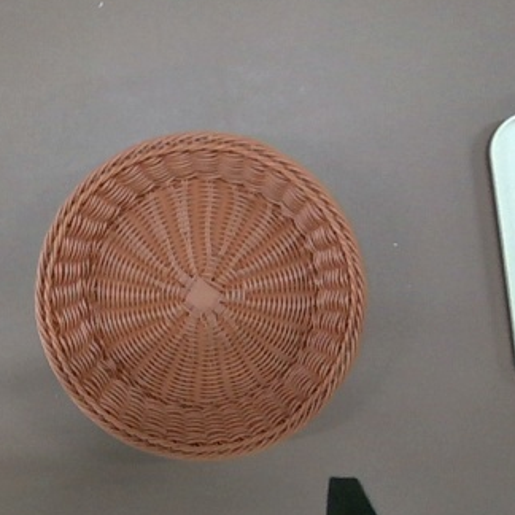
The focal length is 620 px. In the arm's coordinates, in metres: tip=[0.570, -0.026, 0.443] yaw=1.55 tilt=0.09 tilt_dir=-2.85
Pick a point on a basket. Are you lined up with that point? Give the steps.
Basket: pixel (199, 294)
Going straight down, the gripper lands at: (193, 306)
Error right in the image: about 0.006 m
Error up in the image: about 0.011 m
Image right, in the arm's axes = (cos(yaw), sin(yaw)) = (cos(1.55), sin(1.55)) = (0.021, 1.000)
Image up, in the arm's axes = (-sin(yaw), cos(yaw)) = (-1.000, 0.021)
Move = error right * image right + error up * image up = 0.006 * (0.021, 1.000) + 0.011 * (-1.000, 0.021) = (-0.011, 0.006) m
Goal = tip + move = (0.570, -0.026) + (-0.011, 0.006) = (0.559, -0.020) m
Length of the move = sqrt((-0.011)^2 + 0.006^2) = 0.013 m
Lined up (within 0.02 m)? 0.013 < 0.02, so yes
